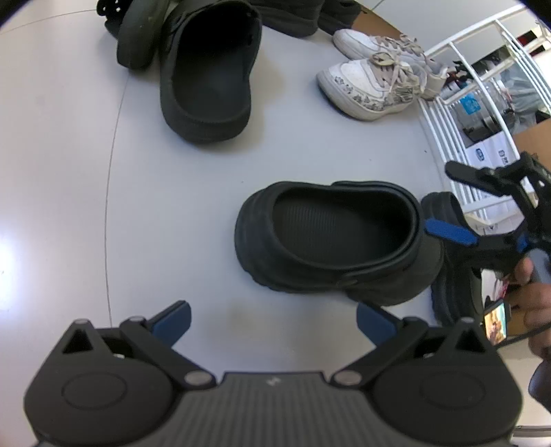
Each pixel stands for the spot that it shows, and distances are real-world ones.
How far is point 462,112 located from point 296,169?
2.783 feet

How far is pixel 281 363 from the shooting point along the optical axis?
219 millimetres

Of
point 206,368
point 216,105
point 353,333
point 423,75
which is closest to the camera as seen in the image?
point 206,368

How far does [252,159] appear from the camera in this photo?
0.261 meters

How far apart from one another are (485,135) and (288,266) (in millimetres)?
1126

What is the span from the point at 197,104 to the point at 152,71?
9.8 centimetres

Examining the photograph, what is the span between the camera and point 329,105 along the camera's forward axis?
35.3cm

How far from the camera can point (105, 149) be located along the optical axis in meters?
0.189

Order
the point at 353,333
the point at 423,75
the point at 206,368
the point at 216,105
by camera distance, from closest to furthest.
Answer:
the point at 206,368, the point at 216,105, the point at 353,333, the point at 423,75

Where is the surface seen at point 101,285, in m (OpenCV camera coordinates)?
(-0.140, 0.038, 0.165)

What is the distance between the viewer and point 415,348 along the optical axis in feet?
0.228

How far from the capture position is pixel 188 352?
0.606ft

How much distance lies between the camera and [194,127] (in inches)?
8.36

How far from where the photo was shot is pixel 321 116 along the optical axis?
1.095 feet

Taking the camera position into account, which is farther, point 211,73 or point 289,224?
point 211,73

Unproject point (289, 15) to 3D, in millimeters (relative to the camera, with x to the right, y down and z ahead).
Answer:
(18, -396, 332)

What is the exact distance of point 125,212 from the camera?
0.188 m

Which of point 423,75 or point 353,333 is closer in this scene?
point 353,333

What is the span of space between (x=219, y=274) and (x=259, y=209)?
0.071 meters

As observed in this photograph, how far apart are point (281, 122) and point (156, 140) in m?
0.151

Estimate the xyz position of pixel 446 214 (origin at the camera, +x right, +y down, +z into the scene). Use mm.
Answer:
(263, -34, 344)

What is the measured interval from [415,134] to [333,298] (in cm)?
44.4
